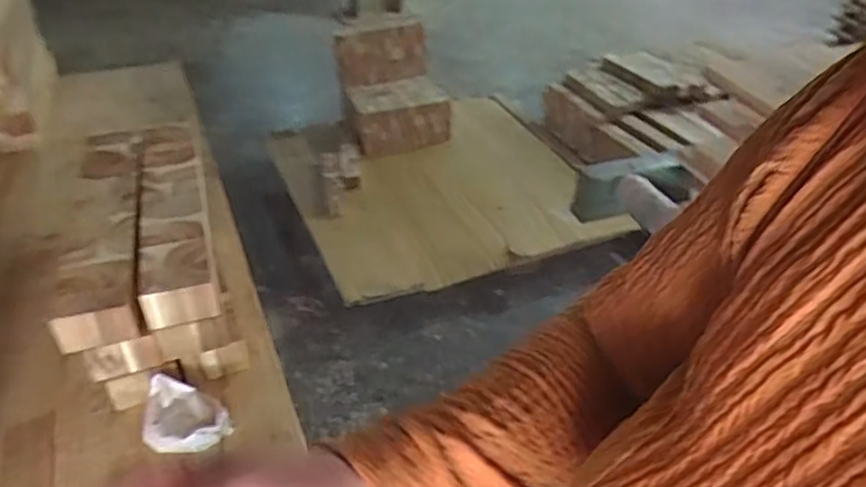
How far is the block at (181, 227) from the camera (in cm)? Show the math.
Edges: (155, 127), (183, 324)
Physical size ≈ 21.8 cm
Size in the image = √((183 - 155)² + (324 - 127)²) = 199 px
Focal length ≈ 650 px
Distance = focal length × physical size / size in the image = 650 × 21.8 / 199 = 71.2 cm
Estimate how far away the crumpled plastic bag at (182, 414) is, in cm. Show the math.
Edges: (142, 429), (234, 428)
Physical size ≈ 8.5 cm
Size in the image = √((234 - 142)² + (429 - 428)²) = 92 px
Distance = focal length × physical size / size in the image = 650 × 8.5 / 92 = 60.1 cm
